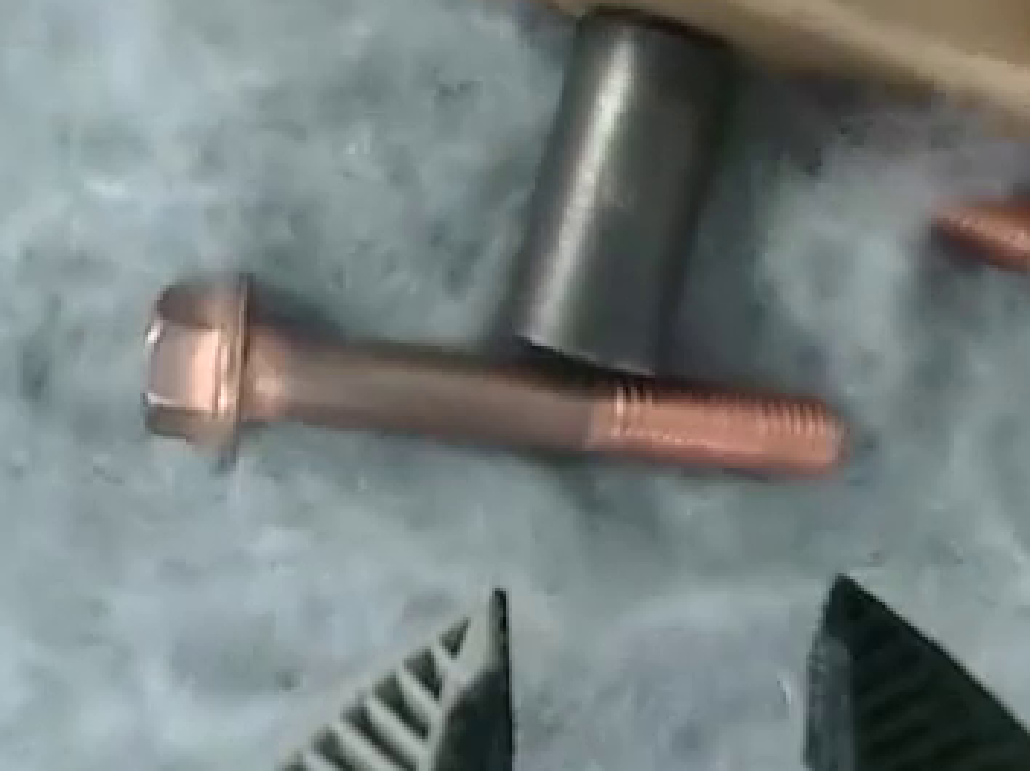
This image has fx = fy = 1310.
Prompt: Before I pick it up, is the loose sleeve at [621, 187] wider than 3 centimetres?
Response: no

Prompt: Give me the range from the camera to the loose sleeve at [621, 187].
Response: The distance between the lens and the loose sleeve at [621, 187] is 5.1 inches.

